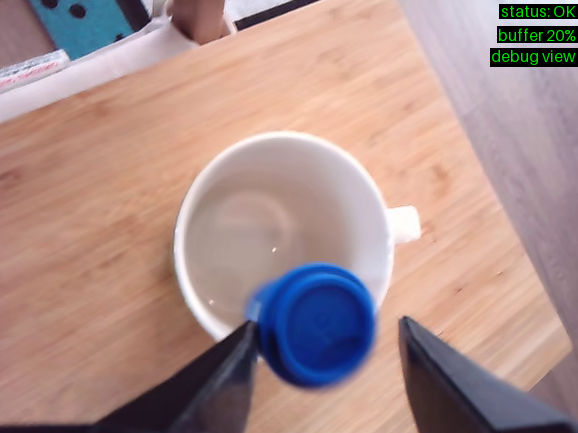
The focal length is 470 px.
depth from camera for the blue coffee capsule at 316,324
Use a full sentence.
The blue coffee capsule at 316,324 lies at roughly 5 in from the camera.

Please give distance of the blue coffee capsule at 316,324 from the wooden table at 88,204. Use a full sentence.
The distance from the blue coffee capsule at 316,324 to the wooden table at 88,204 is 6 in.

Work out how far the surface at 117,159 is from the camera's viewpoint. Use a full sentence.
The depth of the surface at 117,159 is 9 in.

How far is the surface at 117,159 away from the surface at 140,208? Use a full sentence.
The distance separating the surface at 117,159 and the surface at 140,208 is roughly 1 in.

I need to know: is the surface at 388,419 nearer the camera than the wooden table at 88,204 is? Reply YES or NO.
NO

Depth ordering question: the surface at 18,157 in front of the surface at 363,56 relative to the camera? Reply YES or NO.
YES

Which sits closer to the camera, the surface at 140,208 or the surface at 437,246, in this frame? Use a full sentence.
Between the surface at 140,208 and the surface at 437,246, the one that comes first in depth is the surface at 140,208.

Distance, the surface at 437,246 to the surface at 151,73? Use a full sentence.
The surface at 437,246 and the surface at 151,73 sit about 7 in from each other.

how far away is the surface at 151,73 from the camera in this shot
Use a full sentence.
Relative to the camera, the surface at 151,73 sits at a depth of 9 in.

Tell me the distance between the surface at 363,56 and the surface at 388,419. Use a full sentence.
The surface at 363,56 and the surface at 388,419 sit about 8 in from each other.

